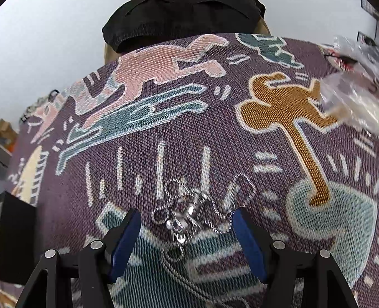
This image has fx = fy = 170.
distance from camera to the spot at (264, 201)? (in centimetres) 12.0
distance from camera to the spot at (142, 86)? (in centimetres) 24.9
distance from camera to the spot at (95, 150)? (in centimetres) 18.8
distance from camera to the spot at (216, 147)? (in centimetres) 15.6
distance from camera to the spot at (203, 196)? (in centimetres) 13.2
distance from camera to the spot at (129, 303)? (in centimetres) 8.8
